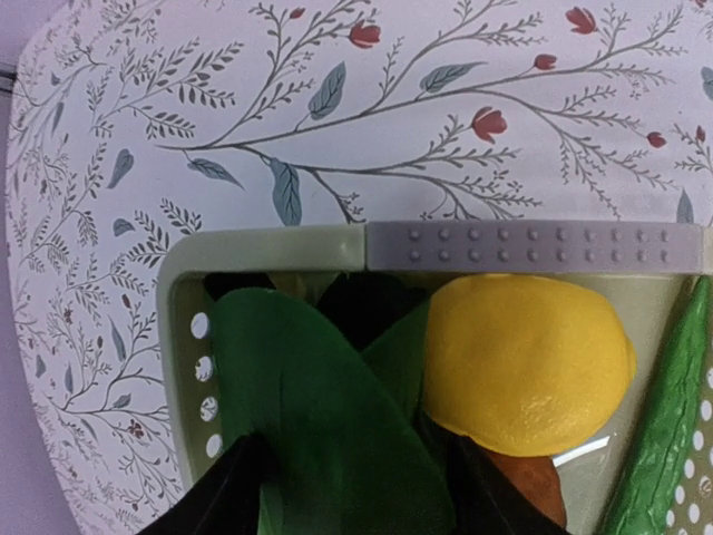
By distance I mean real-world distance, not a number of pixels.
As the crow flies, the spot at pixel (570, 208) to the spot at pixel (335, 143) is 11 centimeters.
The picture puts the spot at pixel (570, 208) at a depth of 14 centimeters.
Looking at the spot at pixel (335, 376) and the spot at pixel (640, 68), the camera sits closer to the spot at pixel (335, 376).
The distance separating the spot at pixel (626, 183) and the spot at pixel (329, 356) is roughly 14 centimeters.
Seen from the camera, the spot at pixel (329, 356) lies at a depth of 8 centimeters.
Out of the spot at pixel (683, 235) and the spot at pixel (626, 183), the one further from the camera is the spot at pixel (626, 183).
